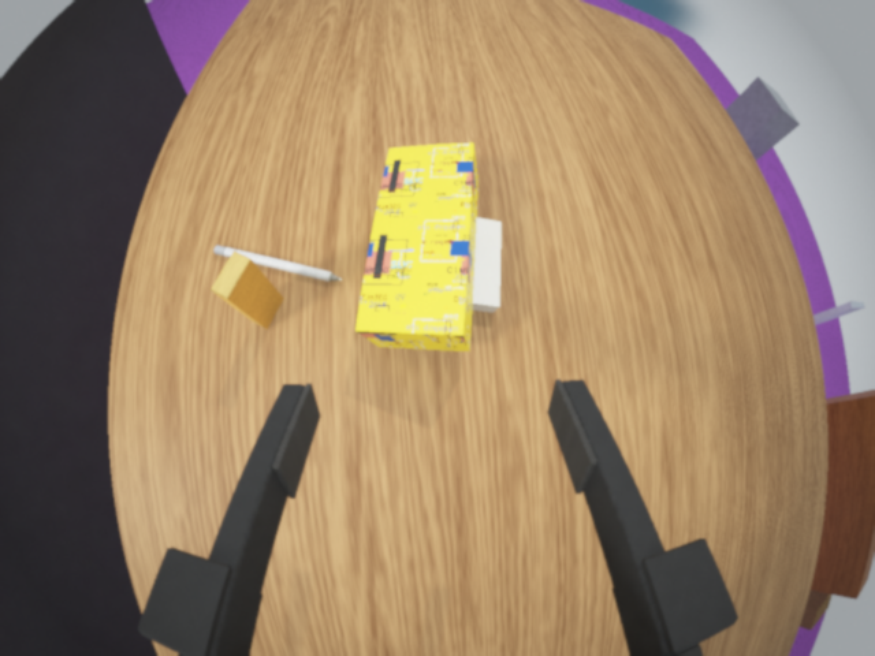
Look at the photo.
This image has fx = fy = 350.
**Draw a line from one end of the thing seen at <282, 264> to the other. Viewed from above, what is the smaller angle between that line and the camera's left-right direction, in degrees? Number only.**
13

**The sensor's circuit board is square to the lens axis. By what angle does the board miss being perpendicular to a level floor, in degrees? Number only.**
74

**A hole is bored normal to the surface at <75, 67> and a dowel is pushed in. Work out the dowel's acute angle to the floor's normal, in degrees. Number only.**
90

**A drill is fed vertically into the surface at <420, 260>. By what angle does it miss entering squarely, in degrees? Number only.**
17

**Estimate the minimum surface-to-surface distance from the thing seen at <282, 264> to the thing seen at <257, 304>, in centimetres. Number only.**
2.0

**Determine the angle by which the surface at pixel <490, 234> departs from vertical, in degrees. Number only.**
90

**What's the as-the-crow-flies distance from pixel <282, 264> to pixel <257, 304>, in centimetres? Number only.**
5.5

